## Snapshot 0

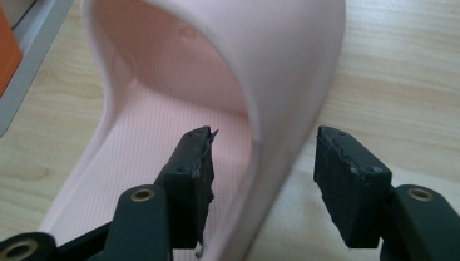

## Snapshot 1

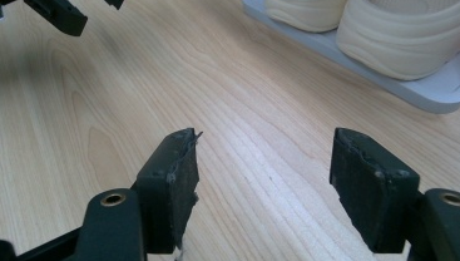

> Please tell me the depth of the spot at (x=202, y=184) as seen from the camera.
About 0.202 m
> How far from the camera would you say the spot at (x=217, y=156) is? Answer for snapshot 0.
About 0.151 m
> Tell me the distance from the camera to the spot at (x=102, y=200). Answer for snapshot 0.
About 0.156 m
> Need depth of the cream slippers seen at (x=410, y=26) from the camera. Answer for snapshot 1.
About 0.172 m
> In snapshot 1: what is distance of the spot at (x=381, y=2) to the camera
About 0.209 m
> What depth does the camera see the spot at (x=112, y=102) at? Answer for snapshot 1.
About 0.267 m
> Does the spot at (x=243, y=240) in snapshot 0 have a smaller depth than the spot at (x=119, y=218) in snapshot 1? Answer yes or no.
No
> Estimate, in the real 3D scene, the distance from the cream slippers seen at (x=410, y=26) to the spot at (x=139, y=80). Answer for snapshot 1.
About 0.233 m
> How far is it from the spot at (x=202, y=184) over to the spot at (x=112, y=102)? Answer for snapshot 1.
About 0.131 m
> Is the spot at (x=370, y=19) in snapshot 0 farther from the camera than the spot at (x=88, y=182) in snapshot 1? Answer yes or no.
No
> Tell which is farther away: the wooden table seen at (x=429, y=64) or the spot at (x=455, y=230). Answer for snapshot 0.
The wooden table seen at (x=429, y=64)
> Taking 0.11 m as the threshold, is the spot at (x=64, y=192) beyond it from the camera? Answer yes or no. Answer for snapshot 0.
Yes
